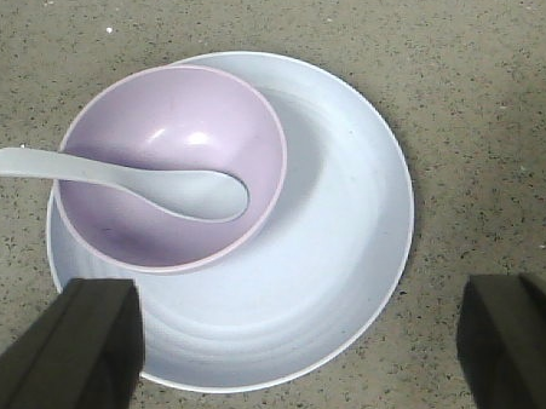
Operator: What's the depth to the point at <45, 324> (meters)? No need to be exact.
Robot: 0.10 meters.
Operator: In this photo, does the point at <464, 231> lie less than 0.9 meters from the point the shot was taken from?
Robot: Yes.
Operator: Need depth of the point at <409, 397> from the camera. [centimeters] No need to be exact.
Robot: 35 centimeters.
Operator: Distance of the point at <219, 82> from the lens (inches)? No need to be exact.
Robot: 15 inches.
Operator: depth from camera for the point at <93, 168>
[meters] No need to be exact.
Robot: 0.35 meters.
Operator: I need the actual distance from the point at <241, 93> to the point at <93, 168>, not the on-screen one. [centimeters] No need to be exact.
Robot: 10 centimeters.
